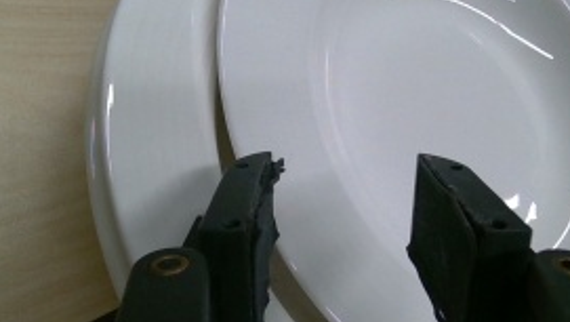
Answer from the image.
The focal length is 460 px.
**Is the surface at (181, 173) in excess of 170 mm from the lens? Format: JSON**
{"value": false}

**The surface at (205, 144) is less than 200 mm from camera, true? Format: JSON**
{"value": true}

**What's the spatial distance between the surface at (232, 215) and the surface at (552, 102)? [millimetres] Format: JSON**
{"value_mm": 186}

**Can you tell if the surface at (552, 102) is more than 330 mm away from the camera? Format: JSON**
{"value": false}

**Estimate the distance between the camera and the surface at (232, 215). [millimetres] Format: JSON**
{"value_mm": 78}

